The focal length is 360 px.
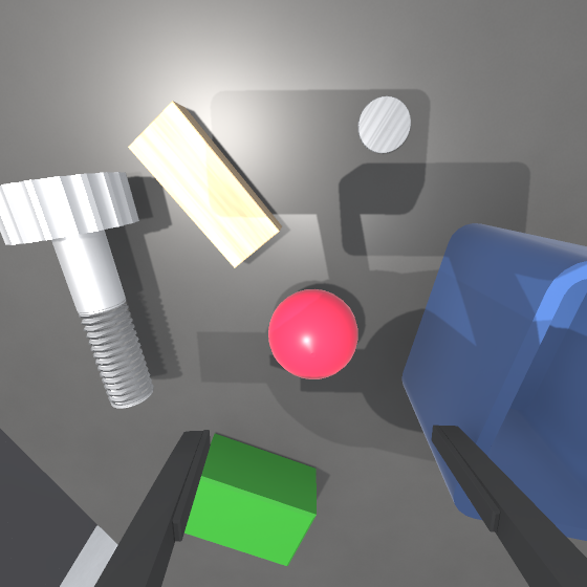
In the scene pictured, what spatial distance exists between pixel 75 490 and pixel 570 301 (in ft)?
0.976

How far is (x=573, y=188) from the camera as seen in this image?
153 mm

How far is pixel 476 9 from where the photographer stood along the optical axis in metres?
0.135

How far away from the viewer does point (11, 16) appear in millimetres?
143

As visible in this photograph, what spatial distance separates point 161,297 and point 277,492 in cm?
11.5

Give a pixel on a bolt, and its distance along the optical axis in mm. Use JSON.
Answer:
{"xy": [86, 264], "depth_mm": 141}

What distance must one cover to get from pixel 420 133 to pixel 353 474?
0.184 meters

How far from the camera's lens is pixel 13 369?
197mm

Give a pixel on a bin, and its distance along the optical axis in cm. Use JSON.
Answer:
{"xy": [492, 356], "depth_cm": 11.2}

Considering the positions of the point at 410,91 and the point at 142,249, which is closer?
the point at 410,91

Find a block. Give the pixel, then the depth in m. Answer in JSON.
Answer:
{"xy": [253, 501], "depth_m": 0.176}

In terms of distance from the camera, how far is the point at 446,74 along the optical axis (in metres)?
0.142

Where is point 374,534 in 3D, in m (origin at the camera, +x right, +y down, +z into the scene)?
(0.051, 0.151, 0.223)

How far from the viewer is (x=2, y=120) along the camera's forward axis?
0.156m

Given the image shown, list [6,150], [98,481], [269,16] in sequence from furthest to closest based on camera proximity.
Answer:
1. [98,481]
2. [6,150]
3. [269,16]

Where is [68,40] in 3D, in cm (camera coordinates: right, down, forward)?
(-9.1, -10.3, 14.5)

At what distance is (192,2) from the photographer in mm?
138

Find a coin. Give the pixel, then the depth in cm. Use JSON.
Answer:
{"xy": [384, 125], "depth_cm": 14.7}

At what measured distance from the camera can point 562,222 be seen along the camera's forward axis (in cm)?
15.8

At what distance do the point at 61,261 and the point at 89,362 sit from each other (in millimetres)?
74

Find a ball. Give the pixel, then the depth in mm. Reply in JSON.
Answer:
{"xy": [312, 333], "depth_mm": 139}

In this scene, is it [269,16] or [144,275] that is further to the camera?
[144,275]
